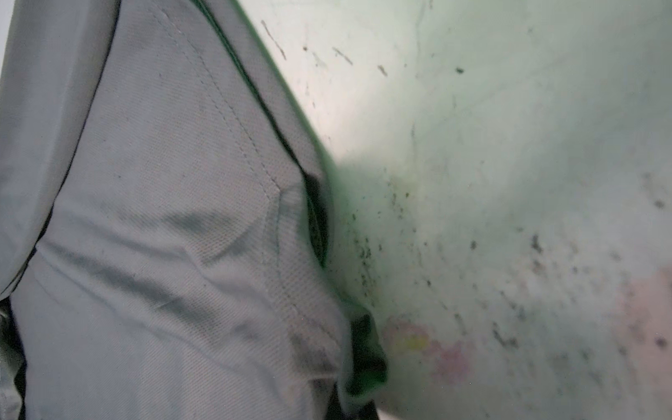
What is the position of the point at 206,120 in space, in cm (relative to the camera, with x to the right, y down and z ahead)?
(-5.4, -3.5, 12.4)

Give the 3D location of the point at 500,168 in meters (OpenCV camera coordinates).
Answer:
(0.043, -0.010, 0.073)

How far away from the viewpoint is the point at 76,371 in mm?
211

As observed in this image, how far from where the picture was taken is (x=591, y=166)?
0.063m

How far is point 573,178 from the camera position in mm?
65

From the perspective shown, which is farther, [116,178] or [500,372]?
[116,178]

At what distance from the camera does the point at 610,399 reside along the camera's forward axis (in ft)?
0.199

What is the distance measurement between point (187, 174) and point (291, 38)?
0.071 meters

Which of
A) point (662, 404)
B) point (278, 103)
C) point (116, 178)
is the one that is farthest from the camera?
point (116, 178)

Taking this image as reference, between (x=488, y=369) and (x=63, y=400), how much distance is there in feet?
1.070

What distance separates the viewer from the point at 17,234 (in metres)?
0.231

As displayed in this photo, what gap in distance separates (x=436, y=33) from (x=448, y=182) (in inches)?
1.53

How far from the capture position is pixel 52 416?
24.4 centimetres

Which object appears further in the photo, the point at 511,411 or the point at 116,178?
the point at 116,178

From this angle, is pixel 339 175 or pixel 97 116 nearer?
pixel 339 175

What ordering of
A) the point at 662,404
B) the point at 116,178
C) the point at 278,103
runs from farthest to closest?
the point at 116,178
the point at 278,103
the point at 662,404

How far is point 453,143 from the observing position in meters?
0.079

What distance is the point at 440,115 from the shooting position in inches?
3.17

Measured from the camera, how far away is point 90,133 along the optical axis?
0.181 metres

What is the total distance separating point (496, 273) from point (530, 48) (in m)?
0.053

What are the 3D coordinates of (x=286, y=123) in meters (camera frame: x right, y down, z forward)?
(-0.018, -0.029, 0.106)

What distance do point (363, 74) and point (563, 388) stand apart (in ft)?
0.324

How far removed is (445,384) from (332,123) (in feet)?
0.280
